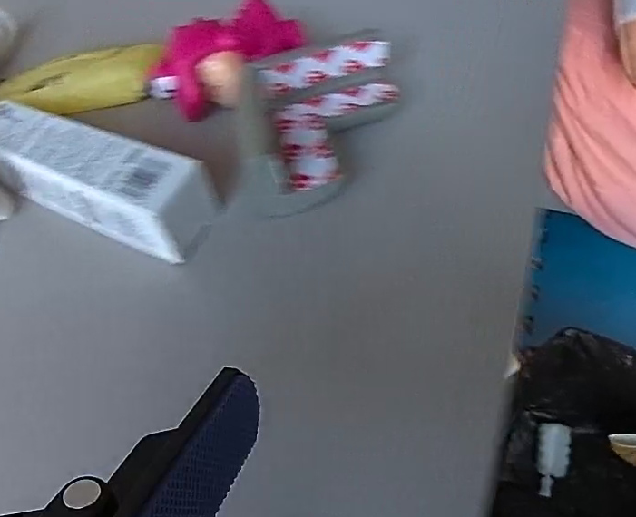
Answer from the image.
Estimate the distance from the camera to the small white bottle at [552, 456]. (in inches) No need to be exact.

30 inches

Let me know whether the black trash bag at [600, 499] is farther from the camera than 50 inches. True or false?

false

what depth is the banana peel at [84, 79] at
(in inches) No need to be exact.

10 inches

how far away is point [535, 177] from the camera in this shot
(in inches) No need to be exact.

8 inches

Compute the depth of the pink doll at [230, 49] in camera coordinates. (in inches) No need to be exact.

9 inches

